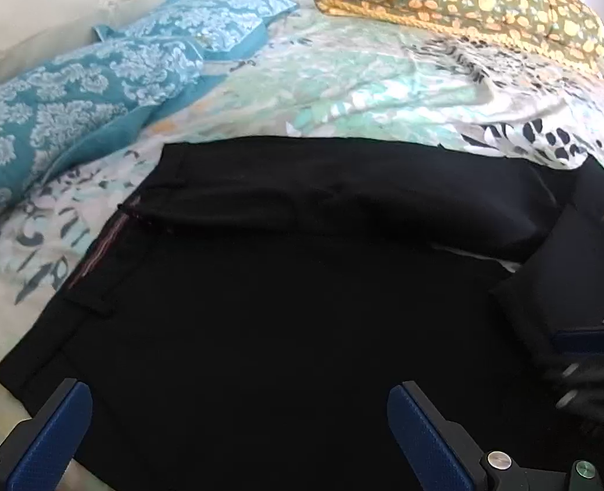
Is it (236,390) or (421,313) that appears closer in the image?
(236,390)

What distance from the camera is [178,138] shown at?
467 mm

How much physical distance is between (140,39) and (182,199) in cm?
53.6

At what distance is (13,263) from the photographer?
30.2 centimetres

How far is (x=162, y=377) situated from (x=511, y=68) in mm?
928

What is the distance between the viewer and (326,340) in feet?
0.712

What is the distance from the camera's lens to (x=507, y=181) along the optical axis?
34.7 centimetres

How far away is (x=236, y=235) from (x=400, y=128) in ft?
0.972

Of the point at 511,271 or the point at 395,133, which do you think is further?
the point at 395,133

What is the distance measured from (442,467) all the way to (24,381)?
0.860 feet

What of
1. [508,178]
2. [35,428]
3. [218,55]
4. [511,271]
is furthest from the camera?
[218,55]

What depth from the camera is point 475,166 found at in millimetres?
370

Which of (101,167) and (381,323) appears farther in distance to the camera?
(101,167)

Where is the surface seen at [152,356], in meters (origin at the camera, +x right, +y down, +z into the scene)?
(-0.096, 0.072, 0.211)

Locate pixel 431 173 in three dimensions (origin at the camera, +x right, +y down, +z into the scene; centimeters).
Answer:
(13.6, -7.5, 35.1)

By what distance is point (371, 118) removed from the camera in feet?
1.571

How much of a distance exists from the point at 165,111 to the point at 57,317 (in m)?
0.413

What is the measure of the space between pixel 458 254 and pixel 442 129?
266 millimetres

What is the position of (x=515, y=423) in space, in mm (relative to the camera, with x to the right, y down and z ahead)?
(134, 99, 168)

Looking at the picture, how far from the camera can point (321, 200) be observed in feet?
0.952

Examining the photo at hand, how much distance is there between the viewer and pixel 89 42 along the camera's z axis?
69.8cm

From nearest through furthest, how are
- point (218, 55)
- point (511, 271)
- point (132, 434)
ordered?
point (132, 434) → point (511, 271) → point (218, 55)

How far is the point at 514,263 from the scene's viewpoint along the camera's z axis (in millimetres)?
261
